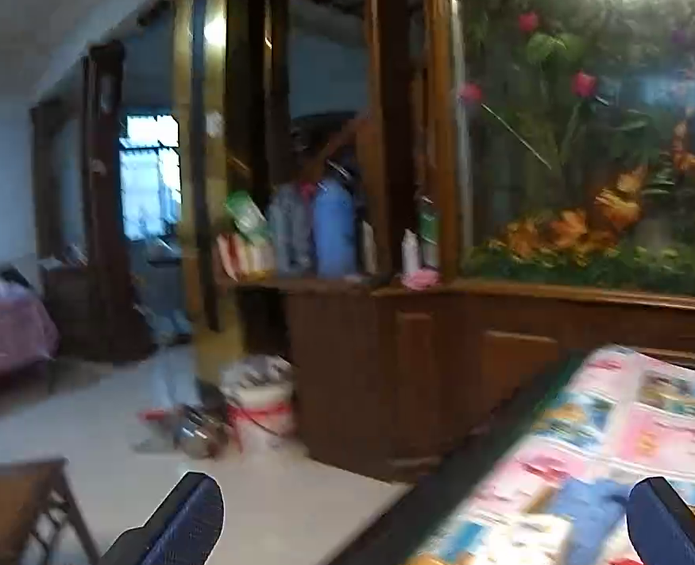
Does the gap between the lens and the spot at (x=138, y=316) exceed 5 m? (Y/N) N
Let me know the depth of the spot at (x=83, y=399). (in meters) around 2.82 m
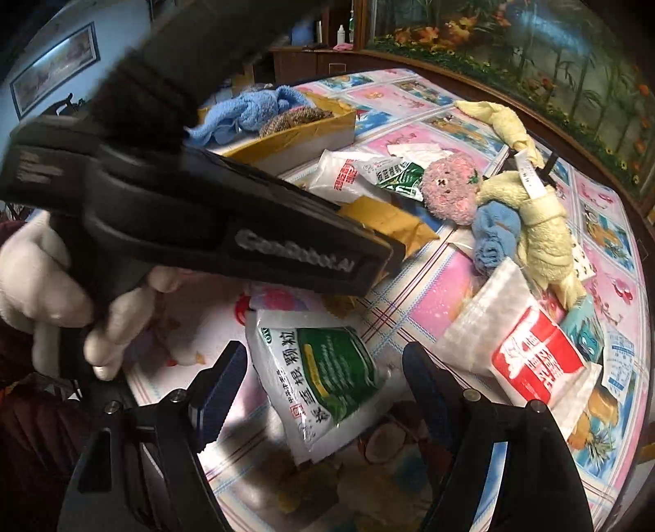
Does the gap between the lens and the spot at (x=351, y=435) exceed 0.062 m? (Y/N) Y
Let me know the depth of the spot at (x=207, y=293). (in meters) around 0.16 m
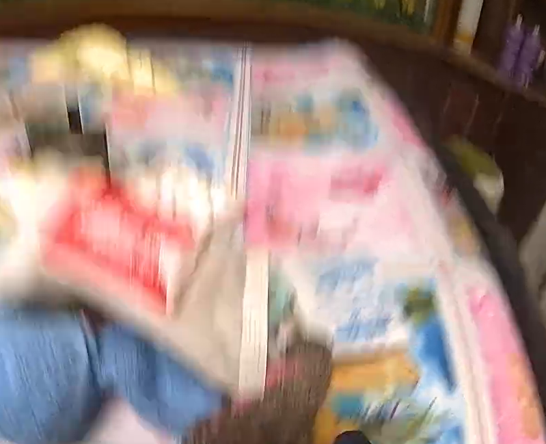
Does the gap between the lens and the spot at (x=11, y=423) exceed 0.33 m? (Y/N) N
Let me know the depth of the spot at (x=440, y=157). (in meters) around 0.41 m
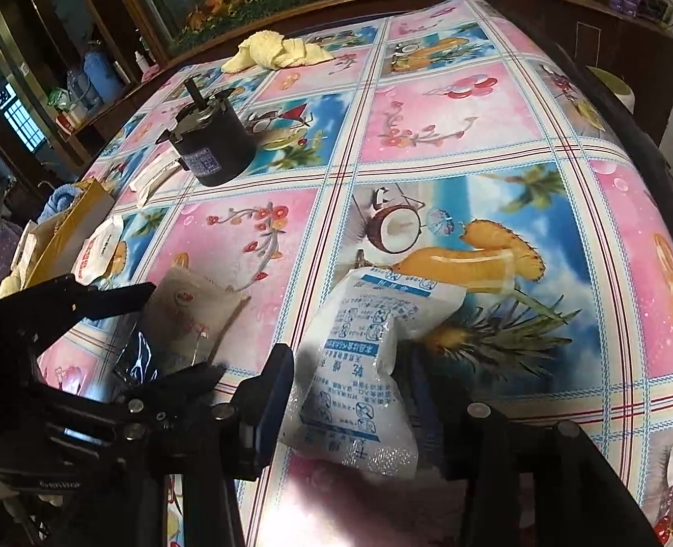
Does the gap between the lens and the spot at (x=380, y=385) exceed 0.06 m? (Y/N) Y
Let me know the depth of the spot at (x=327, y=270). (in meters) around 0.17 m
